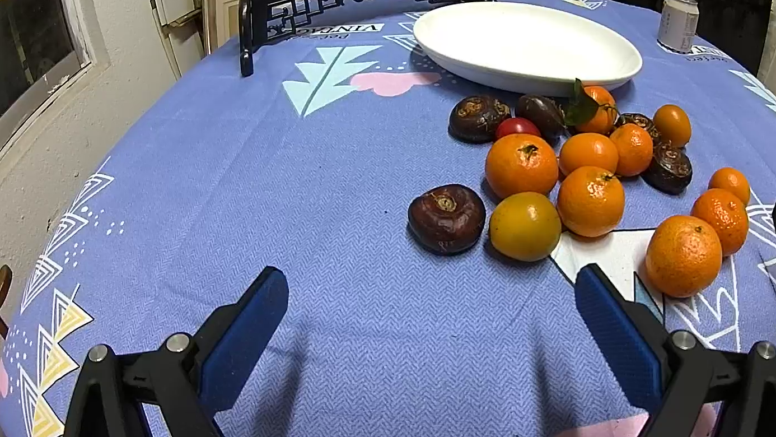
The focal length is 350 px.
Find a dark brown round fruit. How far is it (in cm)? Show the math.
Location: (445, 217)
Opposite edges: (412, 231), (484, 207)
Apparent span = sqrt((484 - 412)^2 + (231 - 207)^2) = 76 px
True span ≈ 4.1 cm
Distance from the camera = focal length * true span / apparent span = 350 * 4.1 / 76 = 18.9 cm
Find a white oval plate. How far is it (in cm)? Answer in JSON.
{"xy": [517, 47], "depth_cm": 38.0}
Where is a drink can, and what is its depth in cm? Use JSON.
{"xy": [678, 22], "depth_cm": 40.2}
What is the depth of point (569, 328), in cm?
14.4
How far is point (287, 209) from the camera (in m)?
0.206
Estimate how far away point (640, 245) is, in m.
0.178
